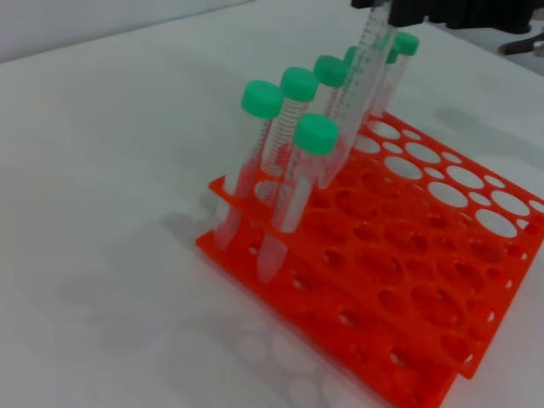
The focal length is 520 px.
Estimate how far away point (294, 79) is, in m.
0.279
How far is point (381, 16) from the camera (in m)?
0.282
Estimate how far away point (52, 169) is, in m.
0.346
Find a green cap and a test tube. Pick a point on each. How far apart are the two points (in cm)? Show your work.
Green cap: pixel (316, 133), depth ≈ 24.6 cm
Test tube: pixel (263, 97), depth ≈ 25.7 cm
Difference across the image ≈ 3.2 cm
Depth difference = 25.7 − 24.6 = 1.1 cm
Distance = √(difference across the image² + depth difference²) = √(3.2² + 1.1²) = 3.4 cm
